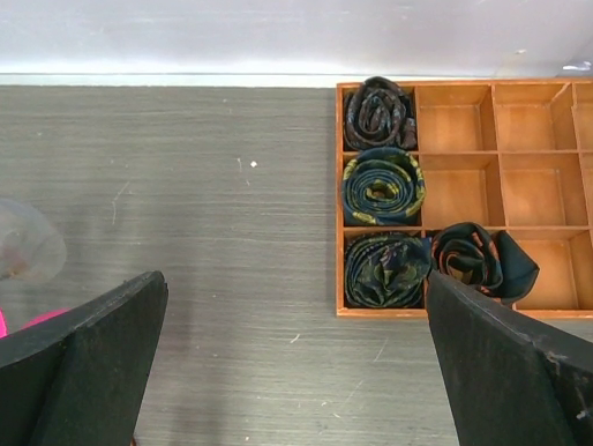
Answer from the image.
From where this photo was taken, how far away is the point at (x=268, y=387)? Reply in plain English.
Measured from the camera, the point at (x=268, y=387) is 48 centimetres away.

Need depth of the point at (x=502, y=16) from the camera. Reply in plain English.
The estimated depth of the point at (x=502, y=16) from the camera is 48 centimetres.

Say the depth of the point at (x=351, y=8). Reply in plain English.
In this image, the depth of the point at (x=351, y=8) is roughly 48 centimetres.

